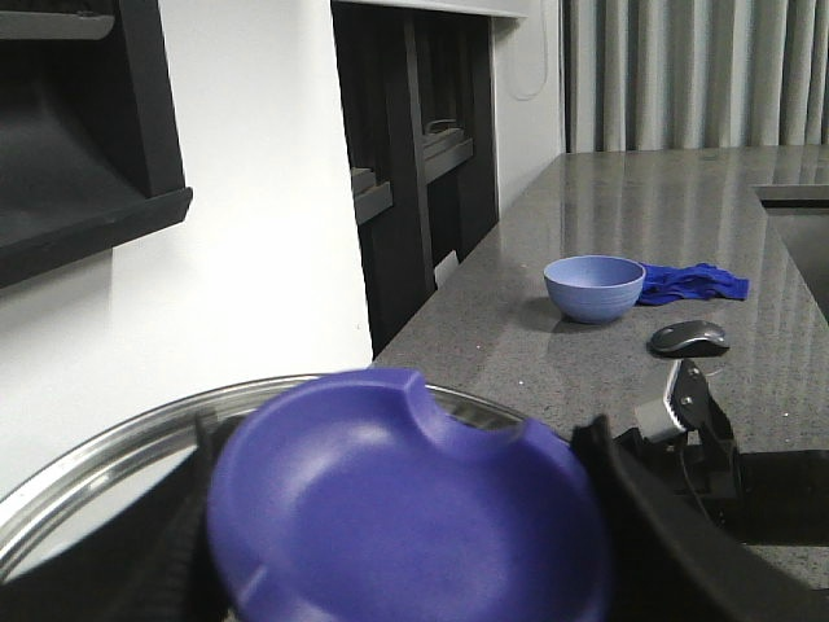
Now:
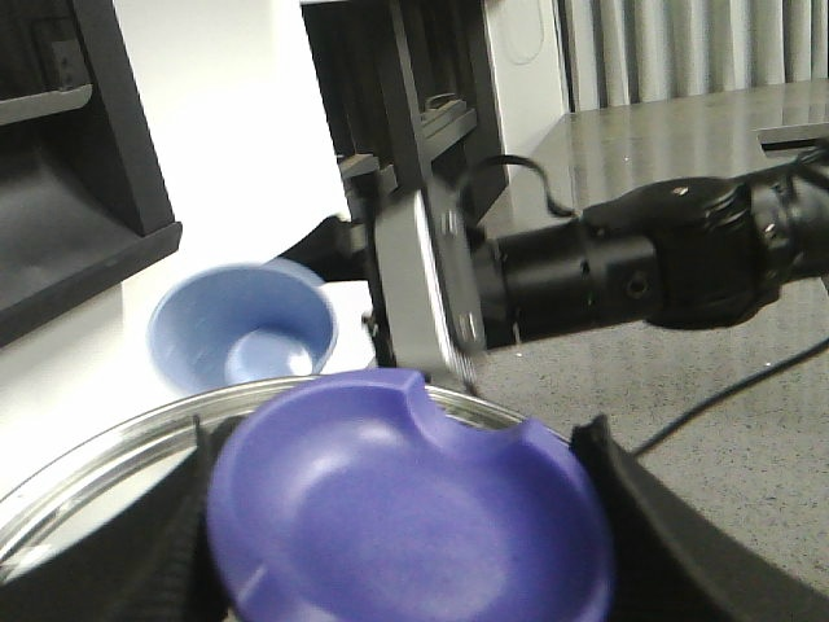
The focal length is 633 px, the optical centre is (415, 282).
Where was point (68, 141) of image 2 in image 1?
[76, 81]
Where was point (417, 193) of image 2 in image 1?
moved
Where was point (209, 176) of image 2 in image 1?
[219, 152]
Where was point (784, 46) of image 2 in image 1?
[780, 110]
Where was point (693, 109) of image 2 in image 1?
[688, 161]
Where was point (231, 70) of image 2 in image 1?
[254, 44]
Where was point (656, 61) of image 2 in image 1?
[654, 112]
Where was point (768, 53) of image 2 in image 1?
[764, 116]
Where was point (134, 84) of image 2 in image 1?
[159, 26]
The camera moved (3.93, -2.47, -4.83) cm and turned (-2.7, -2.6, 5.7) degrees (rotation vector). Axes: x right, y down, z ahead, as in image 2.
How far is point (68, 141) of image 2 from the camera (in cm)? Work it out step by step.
Match in image 1: (76, 81)
Lens distortion: small
Corrected for the turn = (76, 81) rotated by (2.7, 2.6, -5.7) degrees = (88, 86)
Parallax in y = 86 - 141 = -55 px
Pixels from centre = 86 - 282 = -196 px
Depth = (focal length · move down - pixels from centre · move ahead) / parallax = (633 · (-2.47) - (-196) · (-4.83)) / (-55) = (-1563.51 - 946.68) / (-55) = -2510.19 / (-55) = 45.6 cm
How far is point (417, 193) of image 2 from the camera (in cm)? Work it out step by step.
Match in image 1: it moved, so can't triangulate
Depth ≈ 27.3 cm
